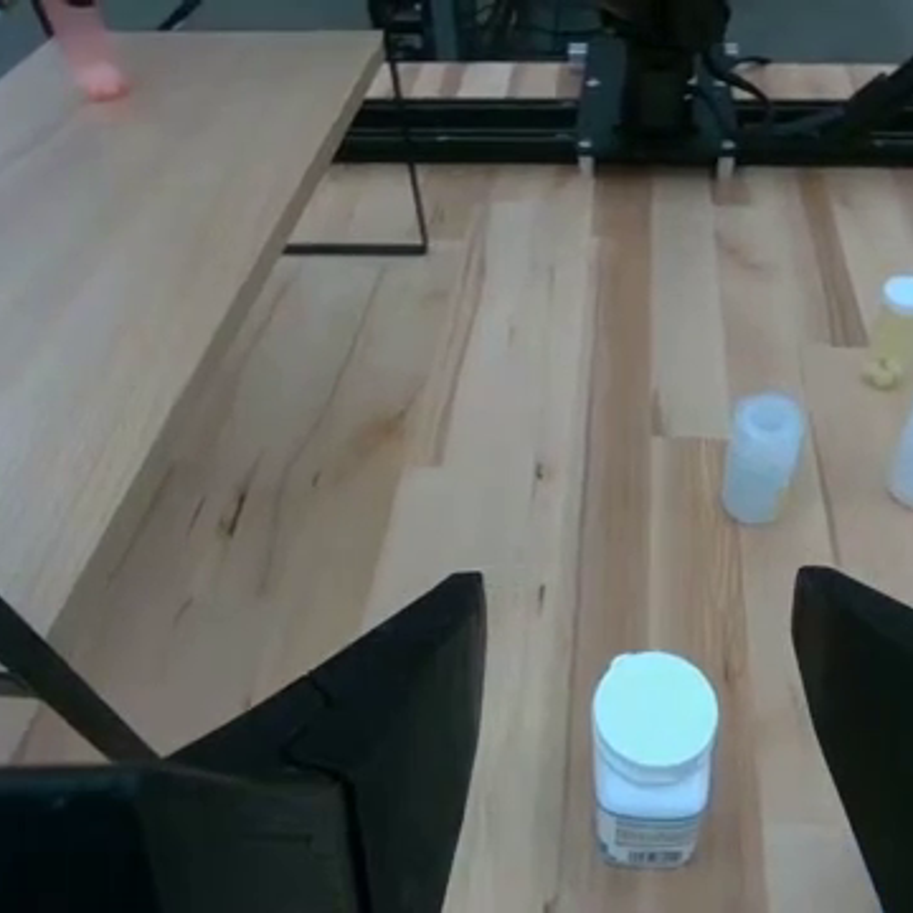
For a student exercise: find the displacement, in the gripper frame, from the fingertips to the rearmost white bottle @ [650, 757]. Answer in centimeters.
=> right 2, down 11, forward 11
